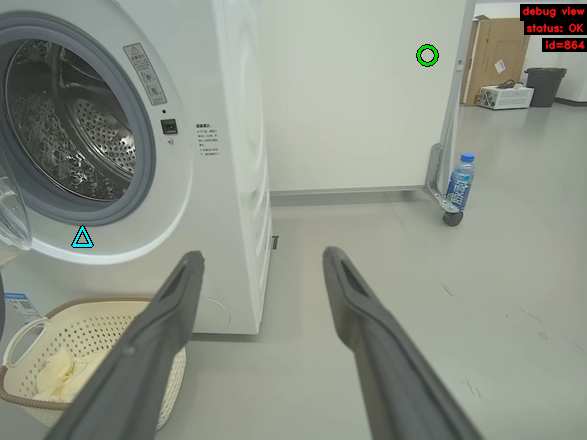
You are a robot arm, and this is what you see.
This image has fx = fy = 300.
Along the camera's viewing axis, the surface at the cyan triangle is 0.539 metres out.
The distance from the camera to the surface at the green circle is 0.953 metres.
